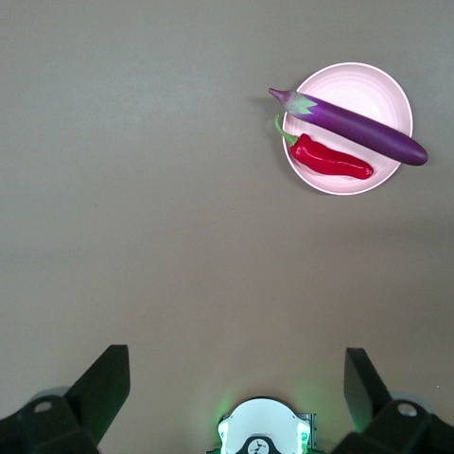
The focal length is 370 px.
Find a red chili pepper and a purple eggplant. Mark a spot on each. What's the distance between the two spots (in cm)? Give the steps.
Red chili pepper: pixel (317, 156), depth ~ 56.1 cm
Purple eggplant: pixel (365, 131), depth ~ 53.0 cm
Gap across the image ~ 7.2 cm
Depth gap = 56.1 - 53.0 = 3.1 cm
Straight-line distance = sqrt(gap across the image**2 + depth gap**2) = sqrt(7.2**2 + 3.1**2) = 7.8 cm
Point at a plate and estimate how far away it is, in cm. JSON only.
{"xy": [358, 87], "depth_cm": 55.6}
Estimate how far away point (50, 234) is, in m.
0.671
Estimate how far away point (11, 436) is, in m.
0.099
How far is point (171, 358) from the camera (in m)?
0.730
